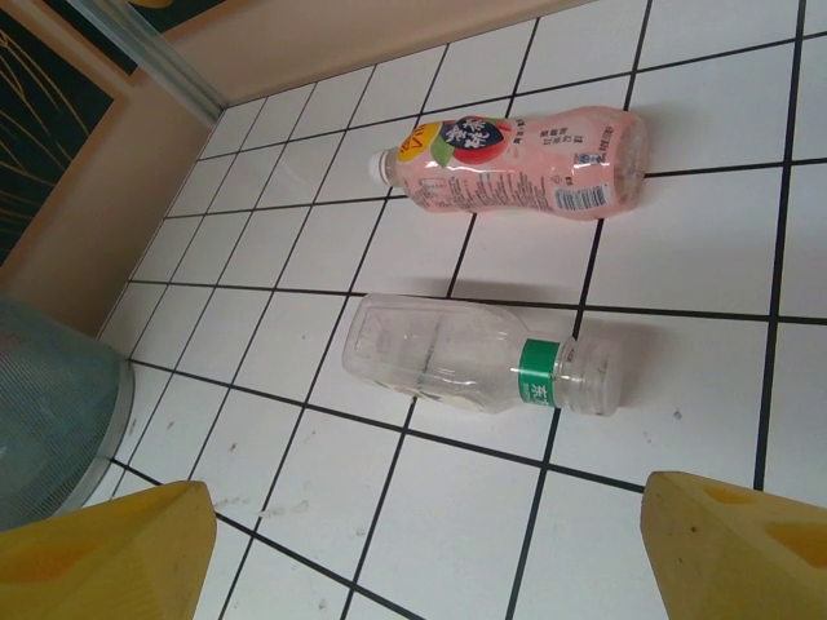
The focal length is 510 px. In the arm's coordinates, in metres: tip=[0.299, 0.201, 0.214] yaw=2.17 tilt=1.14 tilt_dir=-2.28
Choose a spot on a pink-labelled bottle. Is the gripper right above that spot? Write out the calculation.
Pink-labelled bottle: at (517, 160)
Spot straight below the gripper: (638, 599)
Error right in the picture ≈ -0.002 m
Error up in the picture ≈ 0.245 m
Picture right, in the arm's axes = (cos(yaw), sin(yaw)) = (cos(2.17), sin(2.17)) = (-0.564, 0.826)
Picture up, in the arm's axes = (-sin(yaw), cos(yaw)) = (-0.826, -0.564)
Move = error right · picture right + error up · picture up = -0.002 · (-0.564, 0.826) + 0.245 · (-0.826, -0.564) = (-0.201, -0.140) m
Target = tip + move = (0.299, 0.201) + (-0.201, -0.140) = (0.098, 0.061) m
Length of the move = √((-0.201)² + (-0.140)²) = 0.245 m
Lined up (within 0.02 m)? 0.245 ≥ 0.02, so no
